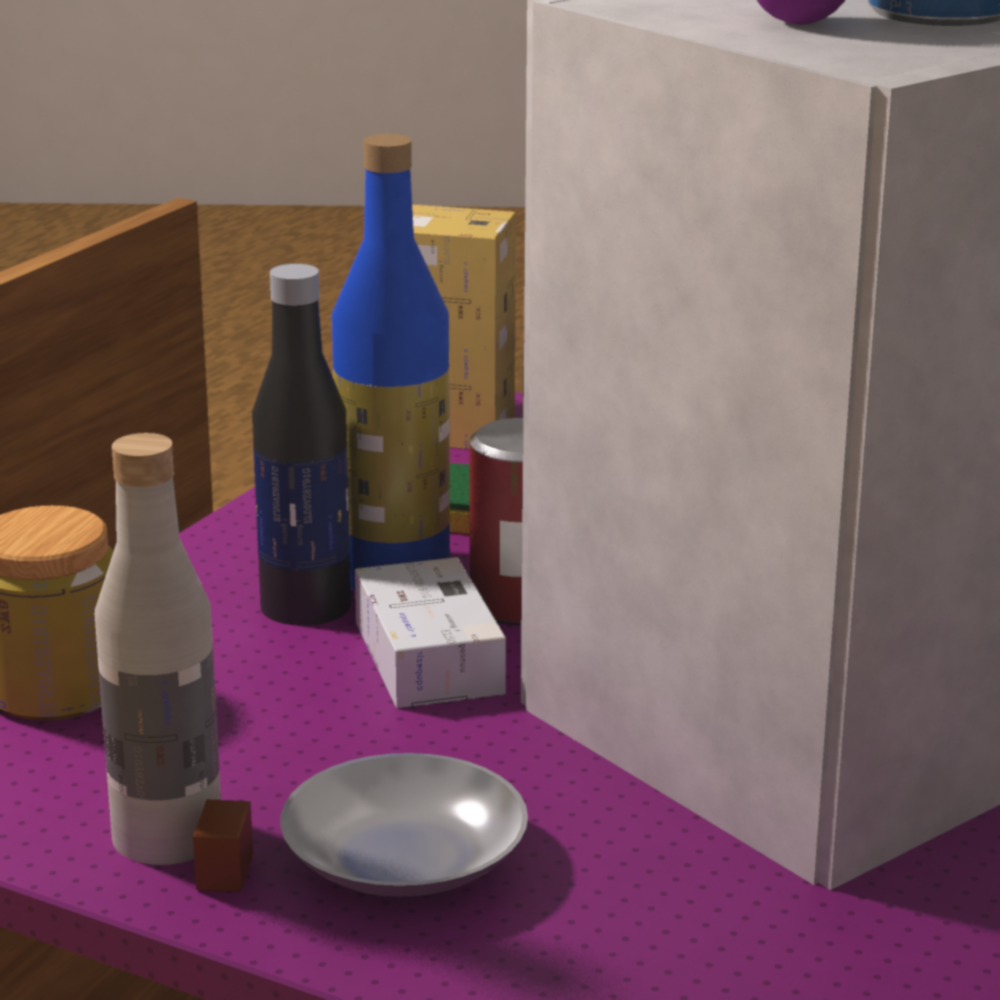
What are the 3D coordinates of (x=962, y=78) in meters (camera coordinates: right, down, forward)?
(0.214, -0.195, 1.040)

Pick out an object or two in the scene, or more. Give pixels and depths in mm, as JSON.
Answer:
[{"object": "bottle", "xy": [155, 666], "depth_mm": 1155}, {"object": "block", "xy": [223, 845], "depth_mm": 1167}]

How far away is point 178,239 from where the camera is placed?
1934 millimetres

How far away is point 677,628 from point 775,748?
0.087 meters

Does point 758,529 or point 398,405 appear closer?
point 758,529

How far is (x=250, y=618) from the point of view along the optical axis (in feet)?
4.819

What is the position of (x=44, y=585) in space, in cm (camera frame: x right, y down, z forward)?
(-26.4, 5.0, 130.5)

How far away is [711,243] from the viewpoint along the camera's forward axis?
112.5cm

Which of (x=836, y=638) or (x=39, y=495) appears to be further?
(x=39, y=495)

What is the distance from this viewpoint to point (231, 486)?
3.386 m

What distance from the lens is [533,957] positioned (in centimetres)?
112.8

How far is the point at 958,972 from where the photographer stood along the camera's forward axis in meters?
1.118

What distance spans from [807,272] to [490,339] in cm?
63.3

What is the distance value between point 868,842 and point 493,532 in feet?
1.158

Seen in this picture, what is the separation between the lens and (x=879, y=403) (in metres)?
1.078

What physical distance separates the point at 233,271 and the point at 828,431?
333.0 centimetres

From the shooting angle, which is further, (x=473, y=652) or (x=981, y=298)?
(x=473, y=652)

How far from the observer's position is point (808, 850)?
3.887 ft
